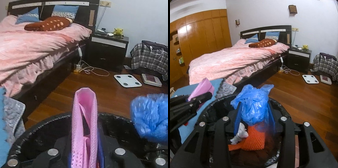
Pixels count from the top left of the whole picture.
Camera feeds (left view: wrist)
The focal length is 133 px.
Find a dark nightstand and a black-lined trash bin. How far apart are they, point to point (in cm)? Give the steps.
Dark nightstand: pixel (108, 48), depth ≈ 163.5 cm
Black-lined trash bin: pixel (42, 124), depth ≈ 28.8 cm
Difference across the image ≈ 74.8 cm
Depth difference = 163.5 - 28.8 = 134.7 cm
Distance = √(difference across the image² + depth difference²) = √(74.8² + 134.7²) = 154.1 cm
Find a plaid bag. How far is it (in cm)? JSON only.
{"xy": [151, 58], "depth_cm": 161.2}
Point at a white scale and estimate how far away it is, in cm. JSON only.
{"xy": [127, 80], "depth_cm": 159.7}
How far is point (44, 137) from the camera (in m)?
0.28
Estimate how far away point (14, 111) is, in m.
0.47
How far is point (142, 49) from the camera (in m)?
1.59
